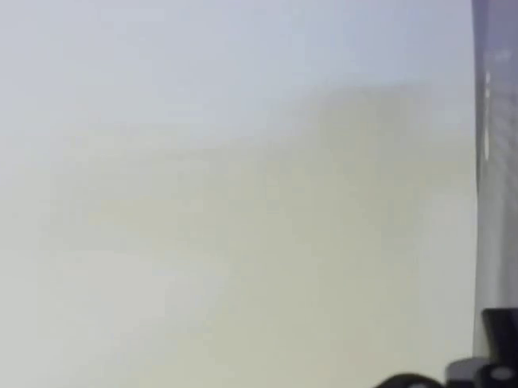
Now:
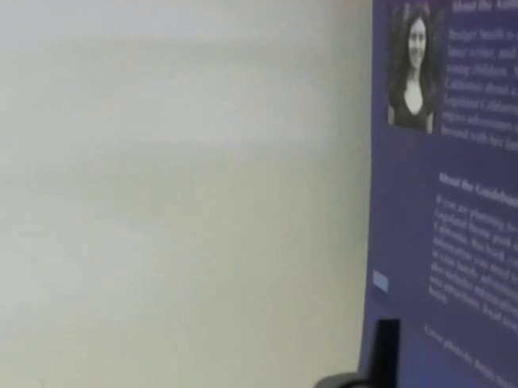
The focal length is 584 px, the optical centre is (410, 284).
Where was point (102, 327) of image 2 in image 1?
out of view
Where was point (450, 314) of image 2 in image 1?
out of view
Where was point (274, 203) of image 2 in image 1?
hidden
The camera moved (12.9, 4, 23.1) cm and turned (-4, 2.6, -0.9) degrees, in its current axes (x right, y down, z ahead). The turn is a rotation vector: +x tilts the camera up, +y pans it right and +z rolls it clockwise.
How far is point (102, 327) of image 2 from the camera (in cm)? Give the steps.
Match in image 1: out of view, so can't triangulate
Depth ~ 31.5 cm
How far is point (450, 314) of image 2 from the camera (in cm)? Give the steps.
Match in image 1: out of view, so can't triangulate
Depth ~ 23.3 cm
